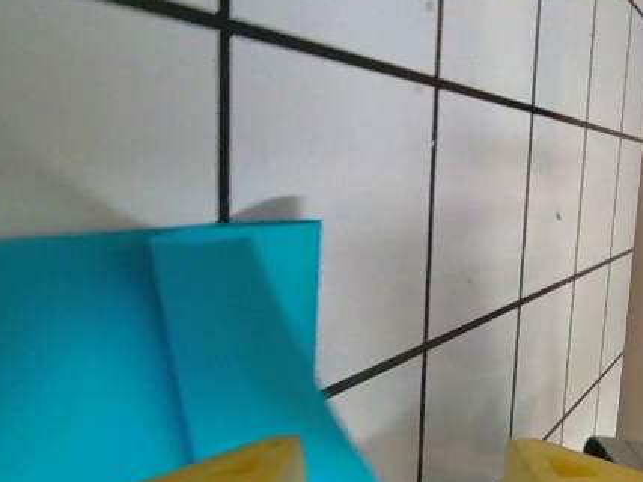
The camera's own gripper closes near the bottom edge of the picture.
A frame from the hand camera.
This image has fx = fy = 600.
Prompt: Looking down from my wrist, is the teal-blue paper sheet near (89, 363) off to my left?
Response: yes

